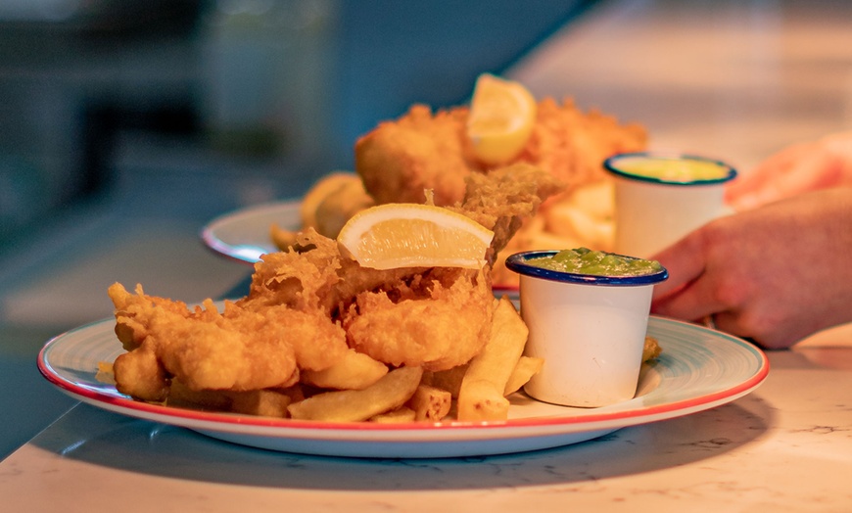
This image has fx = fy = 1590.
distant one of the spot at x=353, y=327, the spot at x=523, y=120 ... The spot at x=523, y=120
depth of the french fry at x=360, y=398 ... 61.1 centimetres
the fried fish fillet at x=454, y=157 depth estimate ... 92.8 centimetres
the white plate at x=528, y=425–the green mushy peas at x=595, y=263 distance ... 11.5 centimetres
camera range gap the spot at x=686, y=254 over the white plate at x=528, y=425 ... 20.4 centimetres
